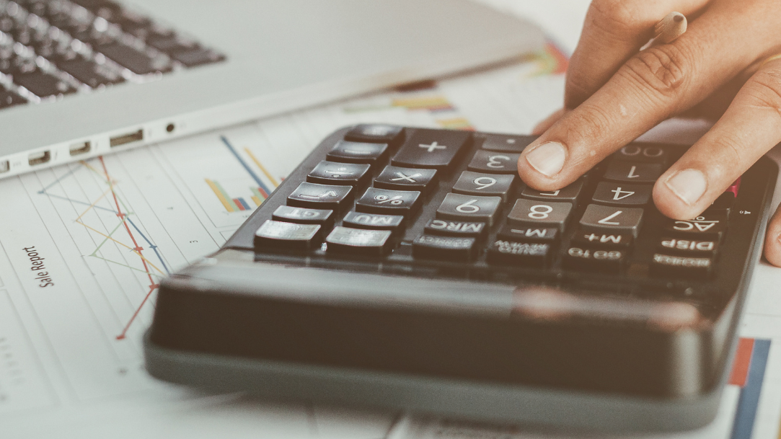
Tell me how far into the scene the black calculator @ x=473, y=285 sits, measured from the camera. Answer in cm. Answer in a sentence.
The distance between the lens and the black calculator @ x=473, y=285 is 40.5 centimeters.
